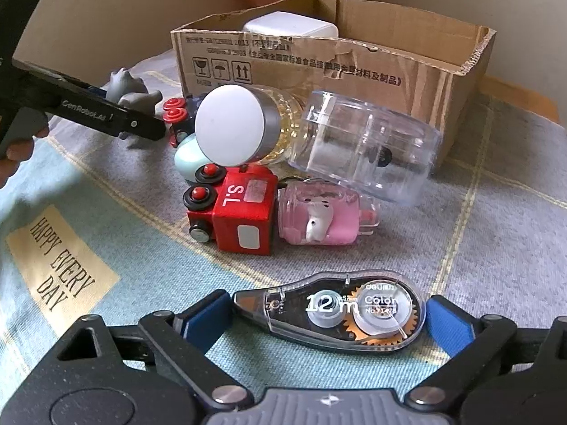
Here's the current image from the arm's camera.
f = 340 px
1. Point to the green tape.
I'd need a view that shows the green tape, and this one doesn't.
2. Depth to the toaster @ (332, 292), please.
I can't spot any toaster.
